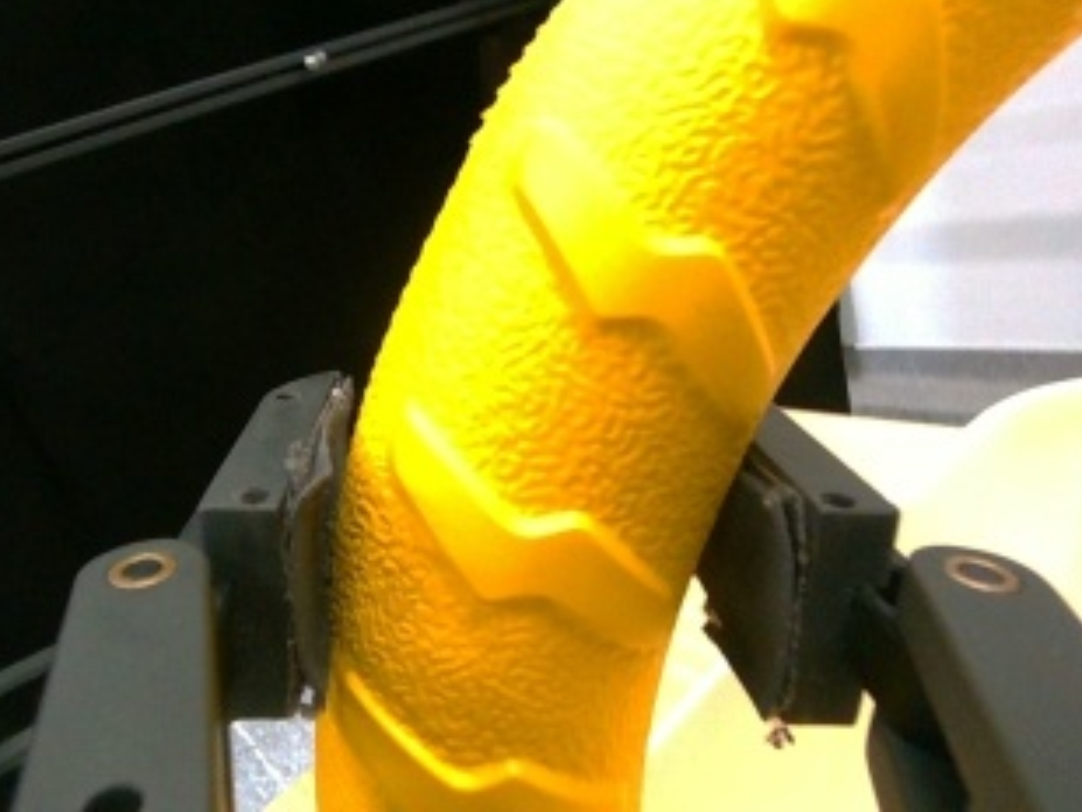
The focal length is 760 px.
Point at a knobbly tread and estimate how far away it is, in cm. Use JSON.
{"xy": [526, 558], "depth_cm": 6.9}
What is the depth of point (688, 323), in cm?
6.4
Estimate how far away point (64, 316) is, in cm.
100.2
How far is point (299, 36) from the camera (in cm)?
111.0
